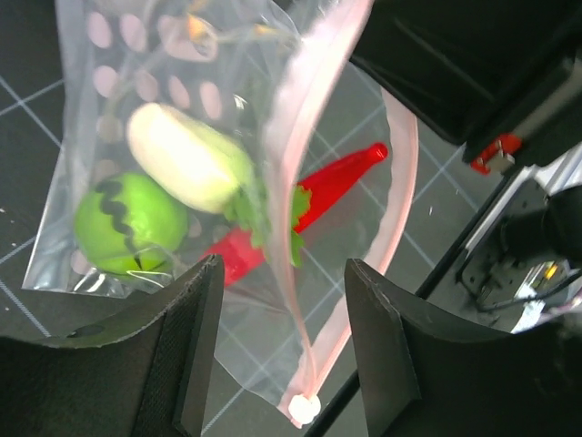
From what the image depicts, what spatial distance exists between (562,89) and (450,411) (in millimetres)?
100

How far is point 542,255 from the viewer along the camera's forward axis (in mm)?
393

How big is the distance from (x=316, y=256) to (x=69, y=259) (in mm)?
224

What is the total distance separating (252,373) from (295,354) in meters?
0.043

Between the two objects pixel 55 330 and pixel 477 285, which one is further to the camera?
pixel 477 285

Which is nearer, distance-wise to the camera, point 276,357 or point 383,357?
point 383,357

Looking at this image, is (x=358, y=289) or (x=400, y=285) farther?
(x=400, y=285)

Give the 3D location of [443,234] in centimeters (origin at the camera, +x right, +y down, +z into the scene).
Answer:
(17.9, 1.6, 42.1)

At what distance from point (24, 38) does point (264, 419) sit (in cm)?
41.3

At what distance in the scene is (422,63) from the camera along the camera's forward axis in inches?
5.41

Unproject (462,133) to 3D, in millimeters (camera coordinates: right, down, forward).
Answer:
(67, -34, 140)

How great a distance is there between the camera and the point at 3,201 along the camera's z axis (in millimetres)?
294

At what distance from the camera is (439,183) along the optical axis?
437mm

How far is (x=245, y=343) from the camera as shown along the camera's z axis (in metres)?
0.326

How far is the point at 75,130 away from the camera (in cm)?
32.3

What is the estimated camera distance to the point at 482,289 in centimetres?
40.8

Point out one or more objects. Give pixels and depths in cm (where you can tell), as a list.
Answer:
- zipper (291, 182)
- green round fruit (127, 223): 24.1 cm
- red chili (341, 177)

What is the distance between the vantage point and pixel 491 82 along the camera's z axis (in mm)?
127
